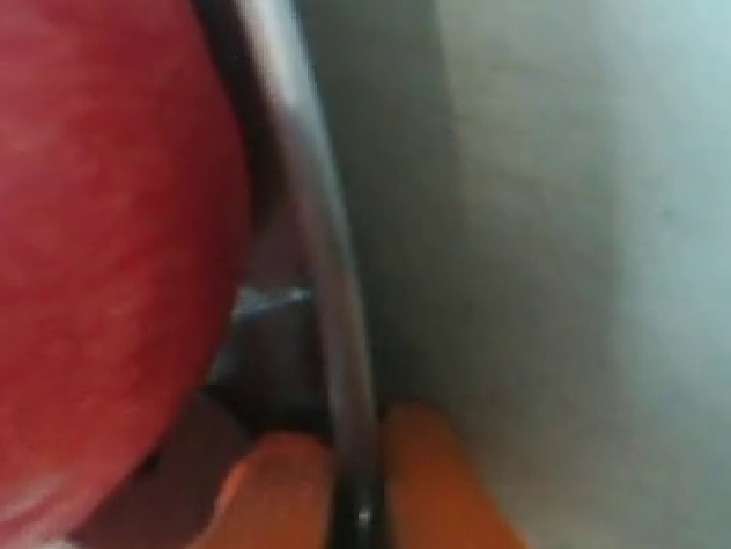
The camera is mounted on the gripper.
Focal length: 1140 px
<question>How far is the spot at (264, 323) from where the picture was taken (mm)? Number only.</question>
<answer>122</answer>
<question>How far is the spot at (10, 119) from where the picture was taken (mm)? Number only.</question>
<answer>88</answer>
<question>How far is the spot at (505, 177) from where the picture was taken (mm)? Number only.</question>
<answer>106</answer>
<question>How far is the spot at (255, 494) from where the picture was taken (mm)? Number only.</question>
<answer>97</answer>
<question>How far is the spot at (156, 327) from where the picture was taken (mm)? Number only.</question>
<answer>98</answer>
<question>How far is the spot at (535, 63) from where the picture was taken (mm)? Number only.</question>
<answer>97</answer>
